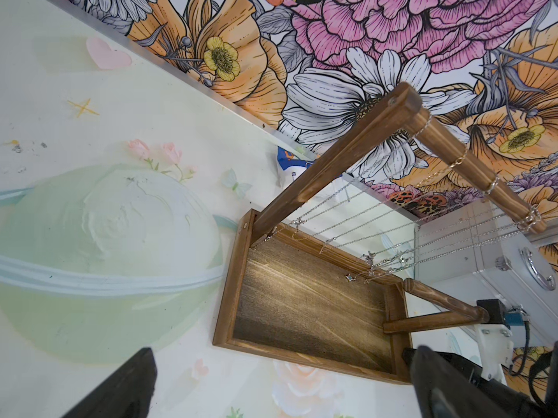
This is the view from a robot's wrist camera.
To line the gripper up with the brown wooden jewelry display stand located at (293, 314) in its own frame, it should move 0.3 inches right and 7.0 inches down.
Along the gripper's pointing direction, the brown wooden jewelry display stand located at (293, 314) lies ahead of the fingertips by 7.6 inches.
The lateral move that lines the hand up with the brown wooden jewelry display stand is 0.3 inches right.
